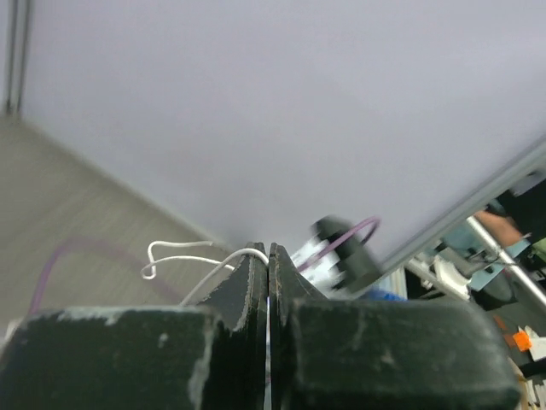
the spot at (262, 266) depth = 109 mm
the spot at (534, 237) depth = 724 mm
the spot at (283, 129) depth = 712 mm
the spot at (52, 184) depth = 750 mm
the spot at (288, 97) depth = 673 mm
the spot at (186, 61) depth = 684 mm
